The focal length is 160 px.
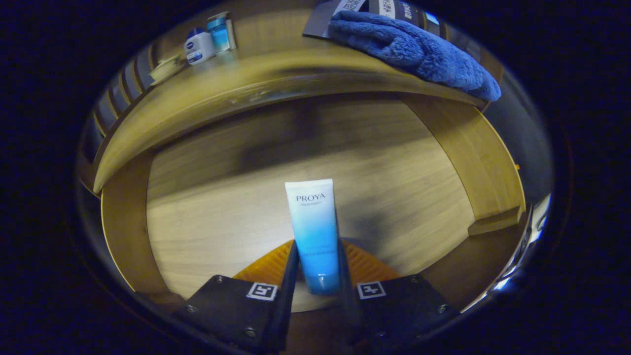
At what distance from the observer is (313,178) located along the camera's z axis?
0.572ft

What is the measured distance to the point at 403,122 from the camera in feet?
0.70

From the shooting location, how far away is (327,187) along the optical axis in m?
0.11

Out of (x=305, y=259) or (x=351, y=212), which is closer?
(x=305, y=259)

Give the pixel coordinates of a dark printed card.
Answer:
[379,7]

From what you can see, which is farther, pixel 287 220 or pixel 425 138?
pixel 425 138

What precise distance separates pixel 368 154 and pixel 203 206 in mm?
214

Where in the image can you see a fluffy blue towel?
(419, 47)

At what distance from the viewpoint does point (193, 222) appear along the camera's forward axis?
5.83 inches

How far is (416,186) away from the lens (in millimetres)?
170

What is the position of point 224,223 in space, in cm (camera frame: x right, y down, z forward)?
(-10.5, 5.0, 15.1)

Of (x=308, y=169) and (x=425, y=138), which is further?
(x=425, y=138)

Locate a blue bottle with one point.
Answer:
(218,32)

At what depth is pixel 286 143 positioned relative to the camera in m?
0.19

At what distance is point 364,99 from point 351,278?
11.14 inches

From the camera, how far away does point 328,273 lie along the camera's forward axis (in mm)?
111

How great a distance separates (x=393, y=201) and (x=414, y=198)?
2.9 cm

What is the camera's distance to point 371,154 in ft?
0.62

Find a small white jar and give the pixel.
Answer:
(198, 47)

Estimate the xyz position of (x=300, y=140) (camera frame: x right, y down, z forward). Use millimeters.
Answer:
(-24, -63, 196)

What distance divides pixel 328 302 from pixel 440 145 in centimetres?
28.2
